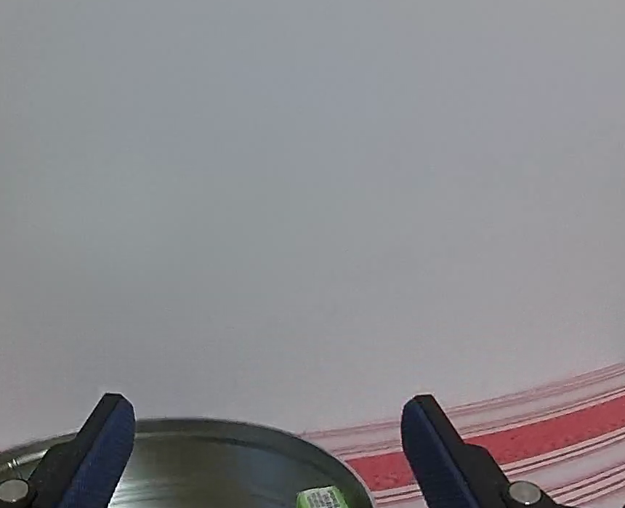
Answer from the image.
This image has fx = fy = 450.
<question>Need to know the nearer one: point (226, 484) or point (197, 142).</question>
<answer>point (226, 484)</answer>
<question>What is the distance between the camera and point (139, 388), in mm? Digits only.</question>
<answer>372</answer>
<question>Which of these is closer to the viewer: point (42, 200) or point (502, 496)?</question>
<answer>point (502, 496)</answer>
<question>Please compute the straight-line distance between point (197, 142) and point (139, 388). I need it in mm. Digits only.</question>
<answer>224</answer>
<question>Depth estimate for point (161, 233), please. I need it in mm. Digits only.</question>
<answer>347</answer>
<question>Are the camera and point (175, 234) separated by more than 840 mm? Return a boolean.</question>
<answer>False</answer>
